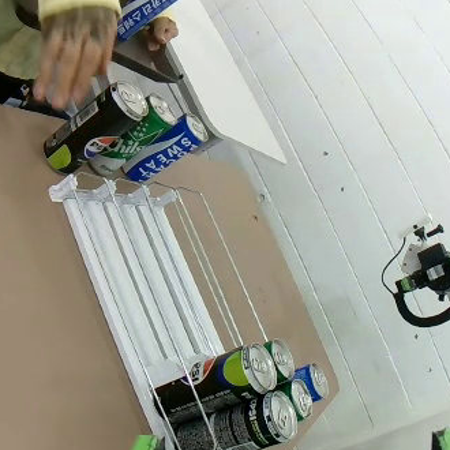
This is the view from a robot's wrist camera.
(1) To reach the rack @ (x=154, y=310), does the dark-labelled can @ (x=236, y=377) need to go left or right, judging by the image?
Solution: left
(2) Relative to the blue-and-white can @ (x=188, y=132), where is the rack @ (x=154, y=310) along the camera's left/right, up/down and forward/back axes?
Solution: 4.0 centimetres left, then 24.5 centimetres down, then 3.1 centimetres back
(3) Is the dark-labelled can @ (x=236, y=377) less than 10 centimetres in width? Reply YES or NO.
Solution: YES
